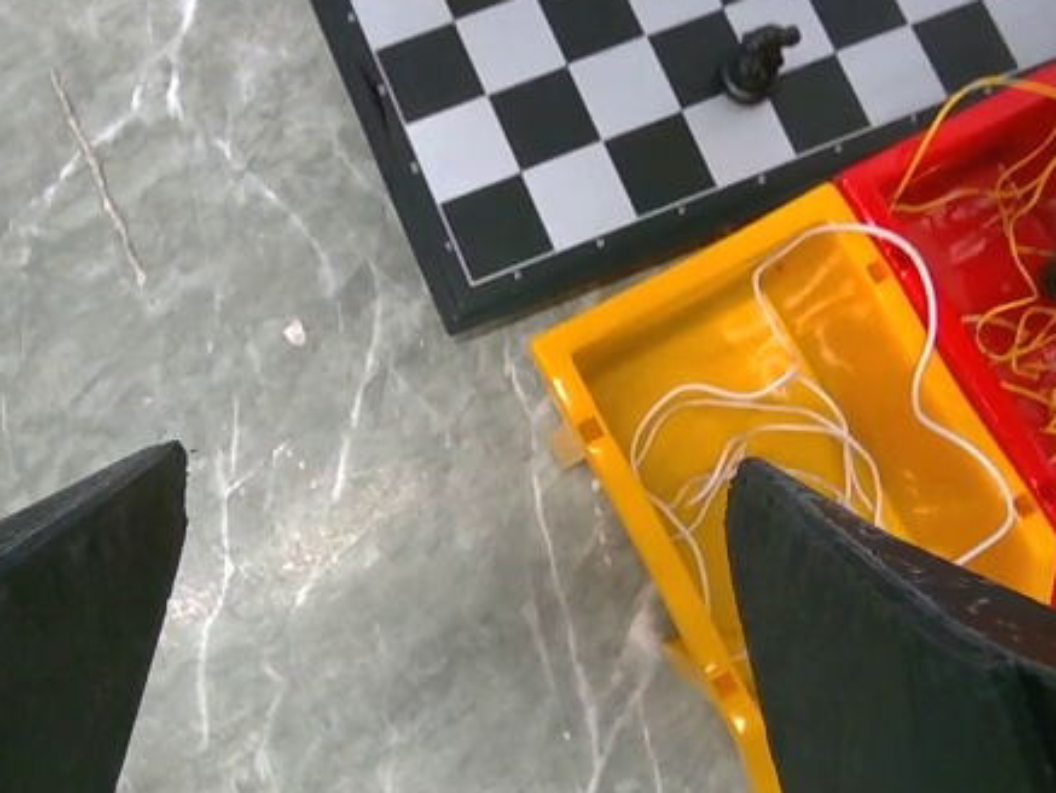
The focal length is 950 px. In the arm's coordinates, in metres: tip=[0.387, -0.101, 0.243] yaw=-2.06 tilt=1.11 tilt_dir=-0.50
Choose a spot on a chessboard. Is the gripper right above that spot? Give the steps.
Chessboard: at (561, 146)
Going straight down, the gripper lands at: (466, 538)
Gap right in the picture ≈ 0.036 m
Gap up in the picture ≈ 0.154 m
Picture right, in the arm's axes = (cos(yaw), sin(yaw)) = (cos(-2.06), sin(-2.06)) = (-0.470, -0.883)
Picture up, in the arm's axes = (-sin(yaw), cos(yaw)) = (0.883, -0.470)
Move = gap right × picture right + gap up × picture up = 0.036 × (-0.470, -0.883) + 0.154 × (0.883, -0.470) = (0.119, -0.104) m
New position = tip + move = (0.387, -0.101) + (0.119, -0.104) = (0.506, -0.205) m
Distance to move = √(0.119² + (-0.104)²) = 0.158 m
Lined up (within 0.02 m)? 0.158 ≥ 0.02, so no
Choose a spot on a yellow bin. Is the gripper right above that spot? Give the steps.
Yellow bin: at (692, 327)
Going straight down, the gripper lands at: (466, 538)
Gap right in the picture ≈ 0.090 m
Gap up in the picture ≈ 0.084 m
Picture right, in the arm's axes = (cos(yaw), sin(yaw)) = (cos(-2.06), sin(-2.06)) = (-0.470, -0.883)
Picture up, in the arm's axes = (-sin(yaw), cos(yaw)) = (0.883, -0.470)
Move = gap right × picture right + gap up × picture up = 0.090 × (-0.470, -0.883) + 0.084 × (0.883, -0.470) = (0.032, -0.119) m
New position = tip + move = (0.387, -0.101) + (0.032, -0.119) = (0.419, -0.220) m
Distance to move = √(0.032² + (-0.119)²) = 0.123 m
Lined up (within 0.02 m)? 0.123 ≥ 0.02, so no
